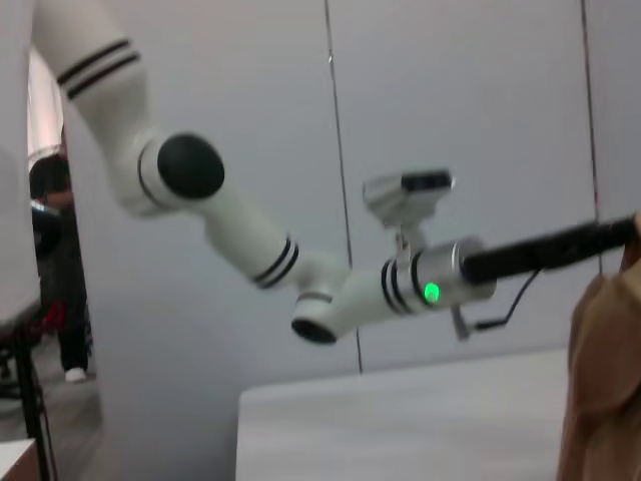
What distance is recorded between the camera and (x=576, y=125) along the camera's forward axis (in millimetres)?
949

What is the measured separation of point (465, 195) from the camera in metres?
0.937

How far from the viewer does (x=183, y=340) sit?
3.000ft

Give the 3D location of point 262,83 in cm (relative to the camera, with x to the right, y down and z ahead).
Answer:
(-9.5, -23.4, 89.9)

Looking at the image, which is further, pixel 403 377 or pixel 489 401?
pixel 403 377

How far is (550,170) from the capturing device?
949mm

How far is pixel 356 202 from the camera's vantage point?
0.922m

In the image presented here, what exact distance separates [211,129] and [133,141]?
1.308 ft

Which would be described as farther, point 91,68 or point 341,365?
point 341,365

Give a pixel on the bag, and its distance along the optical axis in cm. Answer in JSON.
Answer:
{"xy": [601, 392], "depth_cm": 33.5}

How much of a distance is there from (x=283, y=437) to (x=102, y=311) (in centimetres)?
35.8

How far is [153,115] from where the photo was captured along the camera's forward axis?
88.9 cm

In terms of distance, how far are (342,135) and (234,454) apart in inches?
20.15

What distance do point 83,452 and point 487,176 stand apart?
2580 mm

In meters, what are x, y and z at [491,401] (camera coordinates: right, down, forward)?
(0.205, 0.200, 0.765)

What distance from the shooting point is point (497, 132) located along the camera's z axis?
0.937m

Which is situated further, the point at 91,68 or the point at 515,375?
the point at 515,375

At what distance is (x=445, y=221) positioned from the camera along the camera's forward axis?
936mm
